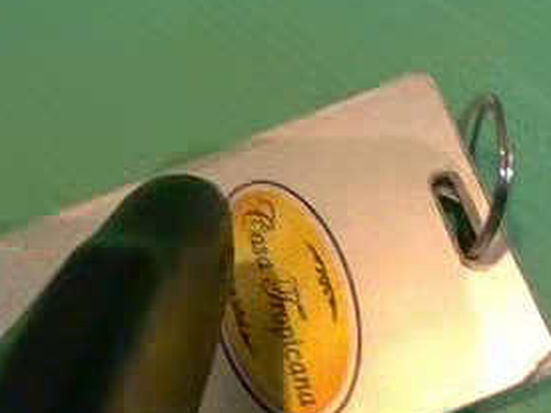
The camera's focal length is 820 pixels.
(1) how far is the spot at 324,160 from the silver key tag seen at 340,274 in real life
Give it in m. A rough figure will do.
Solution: 0.02
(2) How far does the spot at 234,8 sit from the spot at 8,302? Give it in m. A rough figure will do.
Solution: 0.07
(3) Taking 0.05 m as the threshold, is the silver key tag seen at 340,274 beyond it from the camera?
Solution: yes
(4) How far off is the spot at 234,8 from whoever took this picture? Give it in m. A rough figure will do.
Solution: 0.16
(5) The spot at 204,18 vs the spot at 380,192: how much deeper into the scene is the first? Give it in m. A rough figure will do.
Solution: 0.05
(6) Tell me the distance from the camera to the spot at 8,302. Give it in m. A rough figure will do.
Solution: 0.12
